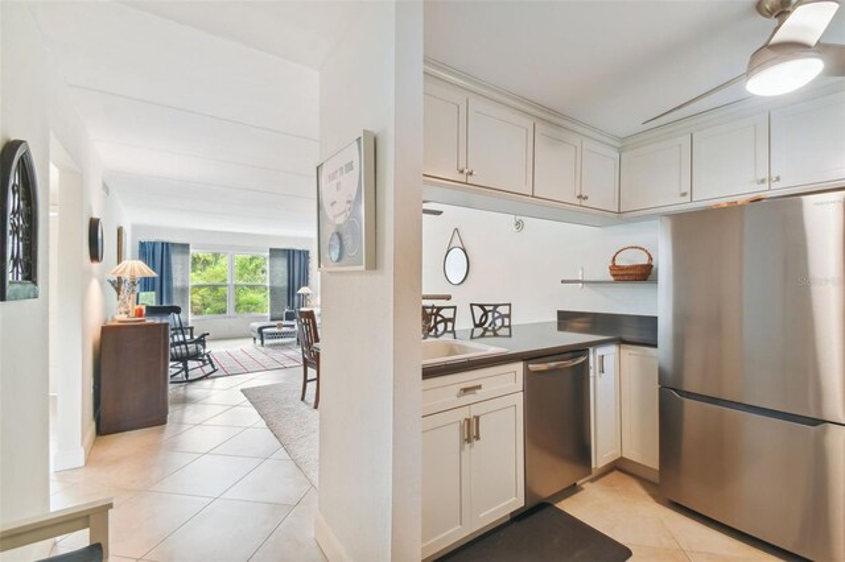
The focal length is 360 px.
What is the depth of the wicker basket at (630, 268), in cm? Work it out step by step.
Edge pixels: (608, 265), (653, 265)
Real span ≈ 32.5 cm
Apparent span = 653 - 608 = 45 px
Depth = focal length * real span / apparent span = 360 * 32.5 / 45 = 260.0 cm
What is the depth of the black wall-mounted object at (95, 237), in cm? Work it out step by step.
Edge pixels: (95, 217), (95, 263)
Real span ≈ 35.3 cm
Apparent span = 263 - 217 = 46 px
Depth = focal length * real span / apparent span = 360 * 35.3 / 46 = 276.3 cm
